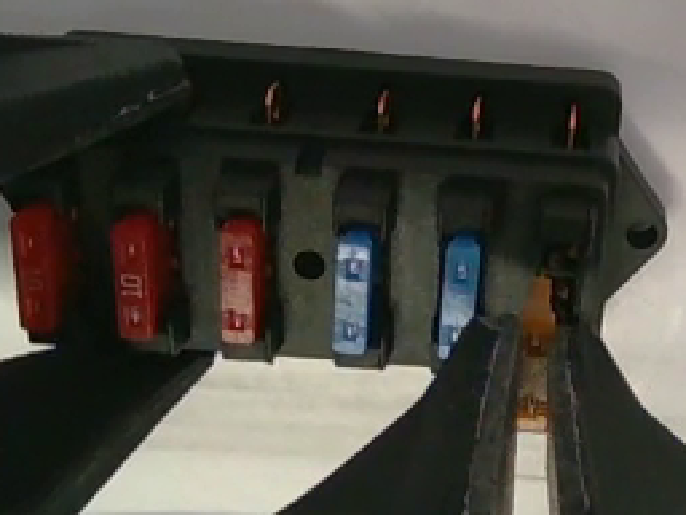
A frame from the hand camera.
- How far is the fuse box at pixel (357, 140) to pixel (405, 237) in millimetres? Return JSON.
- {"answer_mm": 17}
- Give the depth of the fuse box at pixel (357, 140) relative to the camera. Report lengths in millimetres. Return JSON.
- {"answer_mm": 164}
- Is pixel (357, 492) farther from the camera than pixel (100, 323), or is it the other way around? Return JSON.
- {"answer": "pixel (100, 323)"}
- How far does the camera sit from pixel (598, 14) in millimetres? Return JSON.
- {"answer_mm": 167}
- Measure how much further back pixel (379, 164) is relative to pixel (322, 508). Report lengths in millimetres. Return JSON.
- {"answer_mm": 78}
